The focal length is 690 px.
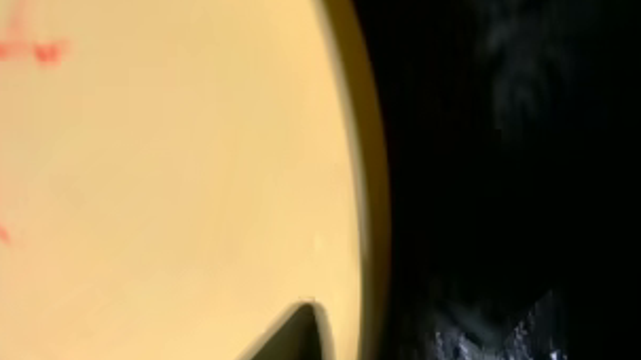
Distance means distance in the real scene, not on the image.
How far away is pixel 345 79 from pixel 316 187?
0.017 meters

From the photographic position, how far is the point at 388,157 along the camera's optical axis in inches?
3.97

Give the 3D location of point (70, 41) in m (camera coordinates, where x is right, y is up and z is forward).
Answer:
(-0.043, 0.025, 0.127)

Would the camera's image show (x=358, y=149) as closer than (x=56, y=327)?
Yes

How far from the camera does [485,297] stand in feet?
0.334

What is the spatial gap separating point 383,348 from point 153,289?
49 mm

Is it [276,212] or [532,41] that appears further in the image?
[276,212]

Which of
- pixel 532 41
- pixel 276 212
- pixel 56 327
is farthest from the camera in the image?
pixel 56 327

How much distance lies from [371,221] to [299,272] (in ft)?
0.053

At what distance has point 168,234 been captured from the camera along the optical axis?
4.96 inches

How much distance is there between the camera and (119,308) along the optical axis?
0.464ft

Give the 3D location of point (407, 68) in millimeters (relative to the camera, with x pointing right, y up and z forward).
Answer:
(13, 16, 99)

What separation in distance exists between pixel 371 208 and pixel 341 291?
1.3 centimetres

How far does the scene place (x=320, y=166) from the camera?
10.1 cm

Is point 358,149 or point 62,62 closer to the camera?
point 358,149

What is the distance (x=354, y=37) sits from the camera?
0.096 metres

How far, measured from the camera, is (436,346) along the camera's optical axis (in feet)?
0.258

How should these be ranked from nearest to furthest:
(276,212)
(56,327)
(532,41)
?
(532,41)
(276,212)
(56,327)

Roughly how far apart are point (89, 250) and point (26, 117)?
28 millimetres

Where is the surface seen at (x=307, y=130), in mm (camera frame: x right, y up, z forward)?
(-2, 7, 101)

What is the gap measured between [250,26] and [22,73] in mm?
58

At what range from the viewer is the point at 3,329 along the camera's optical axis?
0.170 metres

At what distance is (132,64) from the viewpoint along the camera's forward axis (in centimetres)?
11.9
